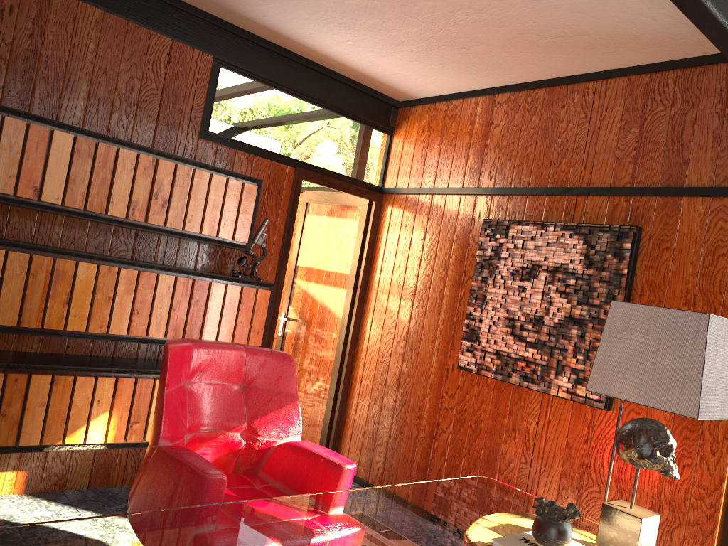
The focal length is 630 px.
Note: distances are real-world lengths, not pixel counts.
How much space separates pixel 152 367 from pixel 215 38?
180 centimetres

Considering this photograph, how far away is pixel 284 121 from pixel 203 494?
8.26ft

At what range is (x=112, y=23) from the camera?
3.10 metres

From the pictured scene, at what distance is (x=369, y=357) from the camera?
4228 millimetres

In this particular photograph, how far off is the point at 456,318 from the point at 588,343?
89 centimetres

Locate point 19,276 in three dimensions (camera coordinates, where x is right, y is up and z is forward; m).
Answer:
(-1.45, -0.02, 2.65)

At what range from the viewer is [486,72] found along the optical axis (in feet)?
11.6

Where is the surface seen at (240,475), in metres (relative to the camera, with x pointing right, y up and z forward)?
(-0.48, -0.79, 2.46)

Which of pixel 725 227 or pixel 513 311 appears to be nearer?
pixel 725 227

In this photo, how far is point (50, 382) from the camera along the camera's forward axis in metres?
2.78

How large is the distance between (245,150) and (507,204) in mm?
1537

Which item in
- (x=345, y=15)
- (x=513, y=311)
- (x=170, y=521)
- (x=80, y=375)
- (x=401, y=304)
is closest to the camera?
(x=170, y=521)

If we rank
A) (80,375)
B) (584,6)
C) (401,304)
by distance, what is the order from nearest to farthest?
(584,6)
(80,375)
(401,304)

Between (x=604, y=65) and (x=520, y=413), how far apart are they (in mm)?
1823

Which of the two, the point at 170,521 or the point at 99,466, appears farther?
the point at 99,466

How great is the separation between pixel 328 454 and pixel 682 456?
1.55 m

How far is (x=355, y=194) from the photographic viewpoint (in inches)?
165

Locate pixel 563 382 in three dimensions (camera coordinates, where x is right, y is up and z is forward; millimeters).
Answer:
(974, -537, 3080)

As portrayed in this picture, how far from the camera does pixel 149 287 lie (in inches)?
119

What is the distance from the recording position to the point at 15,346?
9.72 ft

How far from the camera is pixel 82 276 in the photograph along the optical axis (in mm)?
2822

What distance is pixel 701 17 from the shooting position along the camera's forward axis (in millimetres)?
2120

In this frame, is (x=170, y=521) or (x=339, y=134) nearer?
(x=170, y=521)
